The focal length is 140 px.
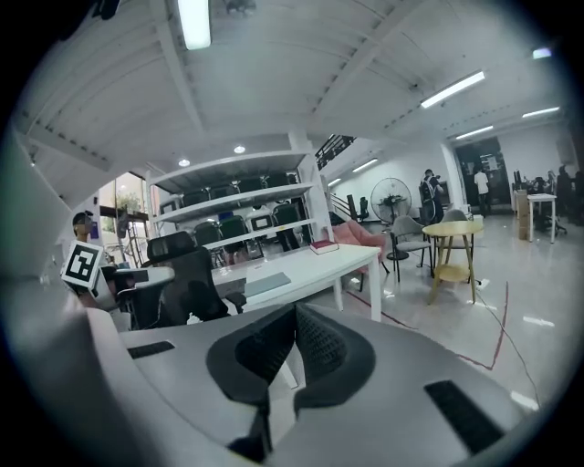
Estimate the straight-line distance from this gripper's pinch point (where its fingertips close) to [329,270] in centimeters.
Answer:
64.9

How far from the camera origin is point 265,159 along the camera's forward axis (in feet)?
5.217

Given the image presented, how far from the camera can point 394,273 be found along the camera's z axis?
182.0 cm

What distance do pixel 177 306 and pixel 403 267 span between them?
2881mm

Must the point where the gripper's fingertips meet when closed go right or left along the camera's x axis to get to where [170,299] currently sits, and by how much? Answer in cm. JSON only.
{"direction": "left", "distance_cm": 91.7}

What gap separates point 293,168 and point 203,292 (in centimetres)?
206.5

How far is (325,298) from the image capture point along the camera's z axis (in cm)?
174.0

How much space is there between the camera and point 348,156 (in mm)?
4540

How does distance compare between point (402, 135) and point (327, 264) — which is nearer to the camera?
point (327, 264)

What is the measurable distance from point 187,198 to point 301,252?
143.4cm

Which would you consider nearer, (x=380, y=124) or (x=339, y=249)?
(x=339, y=249)

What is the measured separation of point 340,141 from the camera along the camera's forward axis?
200.43 inches

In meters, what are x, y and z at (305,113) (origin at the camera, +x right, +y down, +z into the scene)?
(0.228, -2.294, 2.128)

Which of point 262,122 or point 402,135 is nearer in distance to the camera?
point 262,122

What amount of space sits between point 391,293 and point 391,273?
55.6 cm

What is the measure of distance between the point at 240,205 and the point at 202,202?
60.2 centimetres

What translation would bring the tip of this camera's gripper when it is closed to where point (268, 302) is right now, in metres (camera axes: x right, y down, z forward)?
(-0.104, 0.256, 0.479)

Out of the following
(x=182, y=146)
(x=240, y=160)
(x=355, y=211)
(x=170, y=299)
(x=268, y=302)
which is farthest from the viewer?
(x=355, y=211)

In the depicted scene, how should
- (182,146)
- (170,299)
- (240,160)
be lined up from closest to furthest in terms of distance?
1. (170,299)
2. (240,160)
3. (182,146)

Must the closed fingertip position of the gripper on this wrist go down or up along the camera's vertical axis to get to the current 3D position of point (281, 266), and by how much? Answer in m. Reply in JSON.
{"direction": "down", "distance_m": 0.179}

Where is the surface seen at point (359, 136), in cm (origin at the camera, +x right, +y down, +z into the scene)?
(156.4, -233.2, 270.2)

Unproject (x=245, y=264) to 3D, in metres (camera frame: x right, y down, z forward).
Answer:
(-0.697, 0.444, 1.919)

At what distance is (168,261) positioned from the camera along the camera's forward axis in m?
0.832

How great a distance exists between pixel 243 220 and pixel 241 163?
0.703 meters

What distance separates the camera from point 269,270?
95.6 cm

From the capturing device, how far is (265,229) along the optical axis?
1642 millimetres

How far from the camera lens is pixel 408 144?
3096 mm
